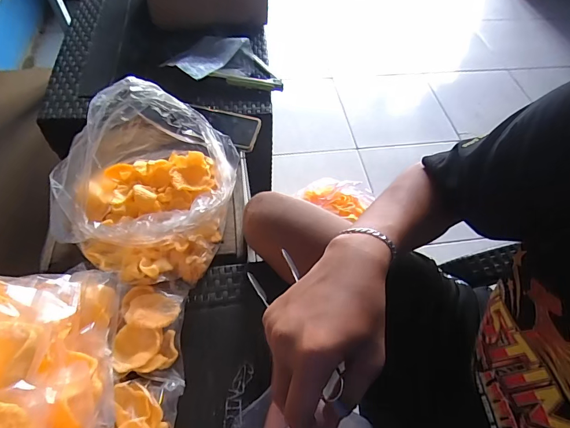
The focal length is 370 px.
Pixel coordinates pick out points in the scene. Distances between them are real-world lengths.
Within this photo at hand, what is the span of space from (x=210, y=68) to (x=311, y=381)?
64.0 centimetres

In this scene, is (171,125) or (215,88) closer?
(171,125)

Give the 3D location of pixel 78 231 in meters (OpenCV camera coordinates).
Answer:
(-0.239, 0.021, 0.429)

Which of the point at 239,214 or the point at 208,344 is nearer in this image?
the point at 208,344

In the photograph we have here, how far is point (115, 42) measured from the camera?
31.04 inches

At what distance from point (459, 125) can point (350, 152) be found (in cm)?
55.3

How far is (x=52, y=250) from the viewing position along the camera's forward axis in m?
0.521

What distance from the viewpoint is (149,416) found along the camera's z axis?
1.301ft

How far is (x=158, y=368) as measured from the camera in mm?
428

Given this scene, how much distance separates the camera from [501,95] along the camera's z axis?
1.546m

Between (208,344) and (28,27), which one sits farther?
(28,27)

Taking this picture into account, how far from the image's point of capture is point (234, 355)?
0.467 metres

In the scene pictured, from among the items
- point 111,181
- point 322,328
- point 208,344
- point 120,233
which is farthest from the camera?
point 111,181

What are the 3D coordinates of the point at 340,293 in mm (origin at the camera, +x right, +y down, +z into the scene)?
(39, 56, 260)

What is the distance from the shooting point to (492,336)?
0.343 meters

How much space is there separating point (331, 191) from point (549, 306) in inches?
28.28

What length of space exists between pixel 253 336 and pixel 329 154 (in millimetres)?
854

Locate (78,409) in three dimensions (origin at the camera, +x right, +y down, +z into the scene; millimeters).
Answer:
(-190, 180, 341)

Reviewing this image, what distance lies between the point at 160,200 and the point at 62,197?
0.417ft

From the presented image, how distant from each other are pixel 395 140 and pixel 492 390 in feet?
4.068

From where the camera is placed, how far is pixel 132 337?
0.436 meters

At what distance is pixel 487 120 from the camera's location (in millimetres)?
1504

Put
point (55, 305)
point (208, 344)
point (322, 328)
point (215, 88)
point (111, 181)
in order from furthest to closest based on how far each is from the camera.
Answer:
point (215, 88), point (111, 181), point (208, 344), point (55, 305), point (322, 328)
